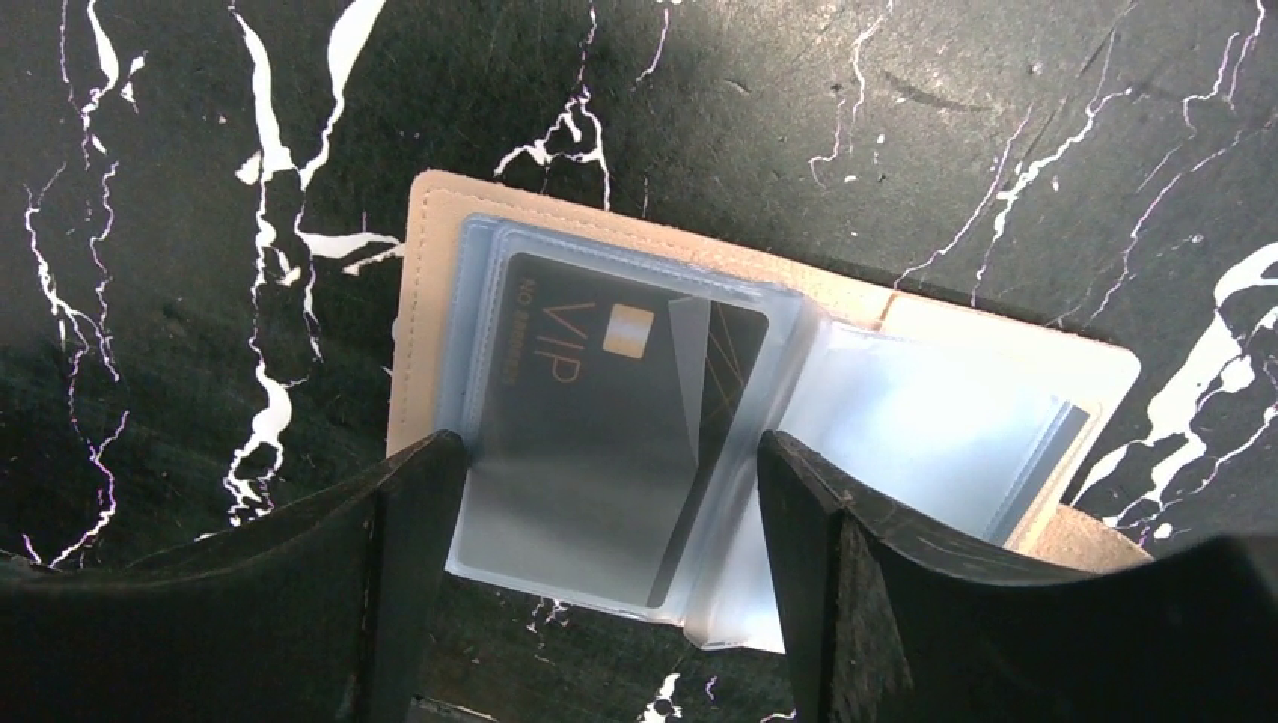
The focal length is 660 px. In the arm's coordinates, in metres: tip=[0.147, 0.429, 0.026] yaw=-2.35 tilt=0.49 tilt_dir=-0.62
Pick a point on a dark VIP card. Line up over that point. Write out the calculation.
Dark VIP card: at (623, 354)
Going straight down, the gripper lands at: (605, 444)
Gap right in the picture ≈ 0.004 m
Gap up in the picture ≈ 0.023 m
Picture right, in the arm's axes = (cos(yaw), sin(yaw)) = (cos(-2.35), sin(-2.35)) = (-0.703, -0.711)
Picture up, in the arm's axes = (-sin(yaw), cos(yaw)) = (0.711, -0.703)
Move = gap right × picture right + gap up × picture up = 0.004 × (-0.703, -0.711) + 0.023 × (0.711, -0.703) = (0.014, -0.019) m
Goal = tip + move = (0.147, 0.429) + (0.014, -0.019) = (0.161, 0.410) m
Length of the move = √(0.014² + (-0.019)²) = 0.024 m
Already lined up (within 0.02 m)? 0.024 ≥ 0.02, so no
